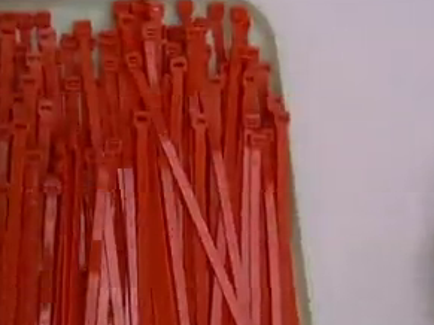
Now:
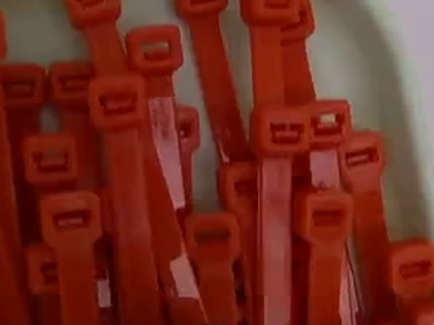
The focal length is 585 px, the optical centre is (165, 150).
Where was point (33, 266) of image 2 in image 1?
[164, 79]
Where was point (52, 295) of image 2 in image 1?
[167, 90]
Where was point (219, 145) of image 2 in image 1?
[218, 57]
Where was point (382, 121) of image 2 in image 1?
[269, 57]
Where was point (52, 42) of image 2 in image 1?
[170, 18]
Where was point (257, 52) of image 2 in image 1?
[232, 29]
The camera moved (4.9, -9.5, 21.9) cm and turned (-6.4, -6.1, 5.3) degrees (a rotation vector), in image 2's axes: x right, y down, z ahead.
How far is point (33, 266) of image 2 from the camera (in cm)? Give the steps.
In image 1: (164, 79)
Lens distortion: small
Corrected for the turn = (164, 79) rotated by (6.4, 6.1, -5.3) degrees = (217, 8)
Shift in y = 8 - 266 = -258 px
Pixels from centre = 8 - 150 = -142 px
Depth = (focal length * move down - pixels from centre * move ahead) / shift = (585 * (-9.5) - (-142) * 21.9) / (-258) = (-5557.5 - (-3109.8)) / (-258) = -2447.7 / (-258) = 9.5 cm
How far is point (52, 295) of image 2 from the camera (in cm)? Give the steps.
In image 1: (167, 90)
Lens distortion: small
Corrected for the turn = (167, 90) rotated by (6.4, 6.1, -5.3) degrees = (221, 20)
Shift in y = 20 - 295 = -275 px
Pixels from centre = 20 - 150 = -130 px
Depth = (focal length * move down - pixels from centre * move ahead) / shift = (585 * (-9.5) - (-130) * 21.9) / (-275) = (-5557.5 - (-2847)) / (-275) = -2710.5 / (-275) = 9.9 cm
